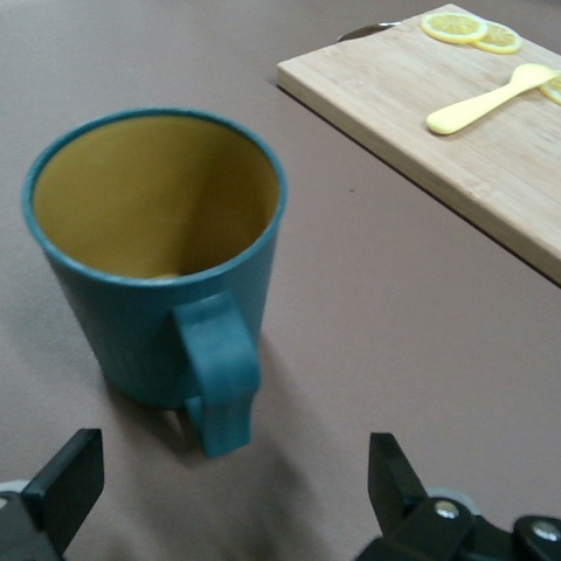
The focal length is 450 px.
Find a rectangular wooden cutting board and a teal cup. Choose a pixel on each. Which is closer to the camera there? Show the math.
Rectangular wooden cutting board: pixel (540, 174), depth ≈ 29.8 cm
Teal cup: pixel (153, 207), depth ≈ 20.1 cm
Depths: 20.1 < 29.8
Closer: teal cup
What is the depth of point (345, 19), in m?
0.456
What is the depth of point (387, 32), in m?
0.407
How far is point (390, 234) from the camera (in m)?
0.275
